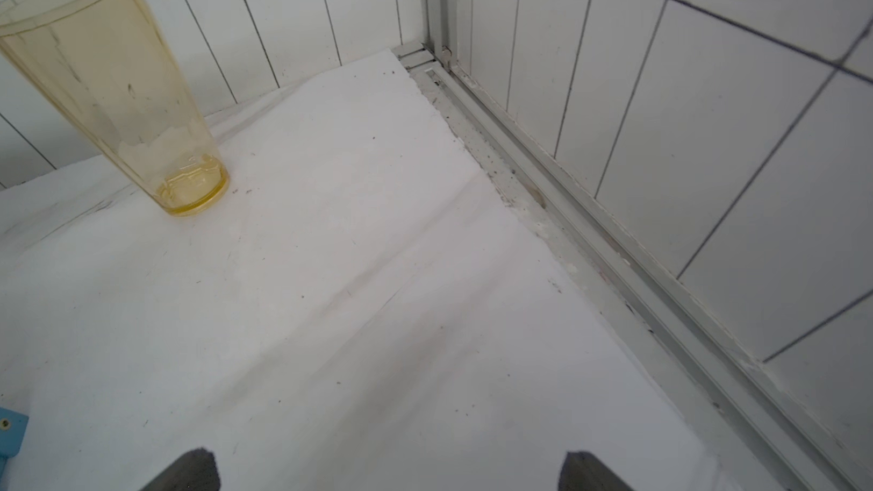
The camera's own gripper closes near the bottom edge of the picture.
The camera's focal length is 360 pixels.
Depth-wise, along the approach, the yellowish tumbler at [109, 85] lies in front of the fingers by 16.9 cm.
The off-center distance of the yellowish tumbler at [109, 85] from the gripper centerline is 16.7 cm to the left.
In this camera frame, the fingers aim at the yellowish tumbler at [109, 85] once they move up.
